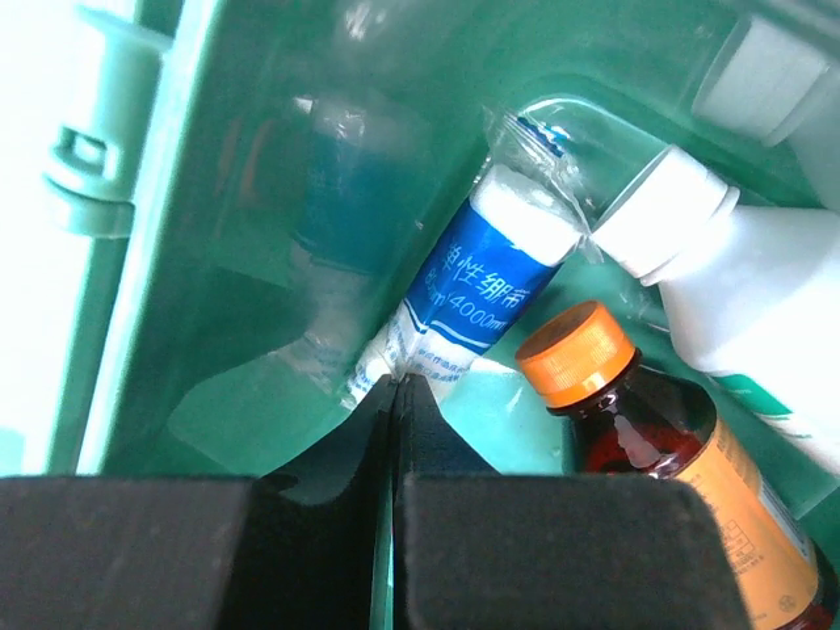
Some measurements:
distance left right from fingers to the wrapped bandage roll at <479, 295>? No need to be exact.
right by 2 cm
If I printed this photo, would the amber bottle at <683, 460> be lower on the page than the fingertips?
yes
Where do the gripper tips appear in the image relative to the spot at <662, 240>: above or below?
below
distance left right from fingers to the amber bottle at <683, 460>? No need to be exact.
right by 7 cm
